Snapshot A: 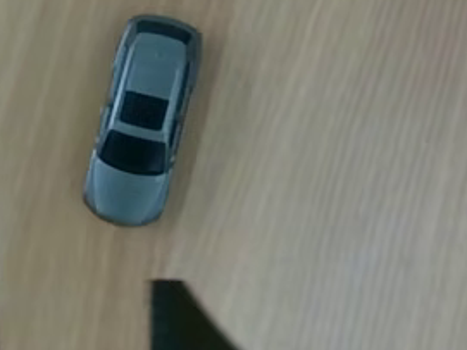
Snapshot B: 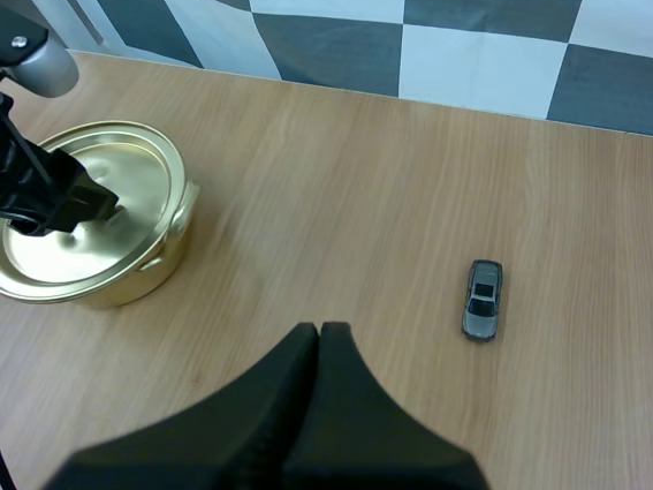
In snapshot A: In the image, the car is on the left.
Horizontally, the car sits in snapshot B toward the right.
